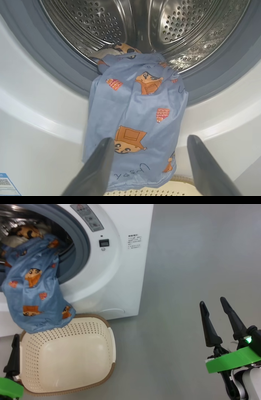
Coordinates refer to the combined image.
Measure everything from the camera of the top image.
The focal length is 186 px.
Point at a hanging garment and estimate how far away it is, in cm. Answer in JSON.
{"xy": [137, 120], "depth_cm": 24.7}
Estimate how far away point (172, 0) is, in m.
0.482
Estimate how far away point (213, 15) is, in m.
0.504
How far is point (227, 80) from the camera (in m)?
0.274
